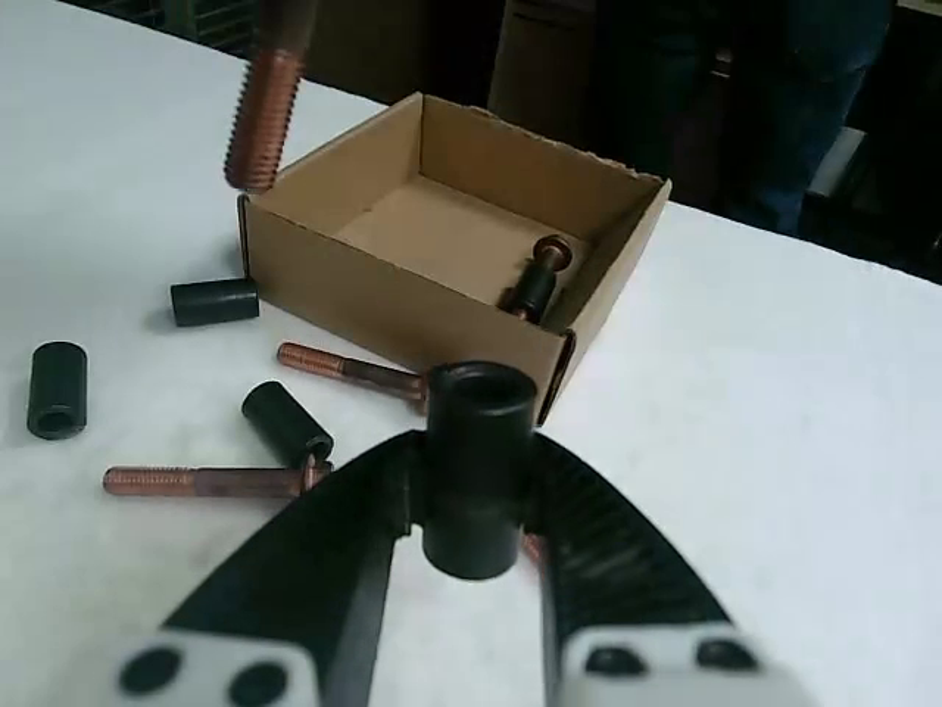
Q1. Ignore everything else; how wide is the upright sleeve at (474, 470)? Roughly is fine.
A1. ~2 cm

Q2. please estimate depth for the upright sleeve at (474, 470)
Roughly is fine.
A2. ~12 cm

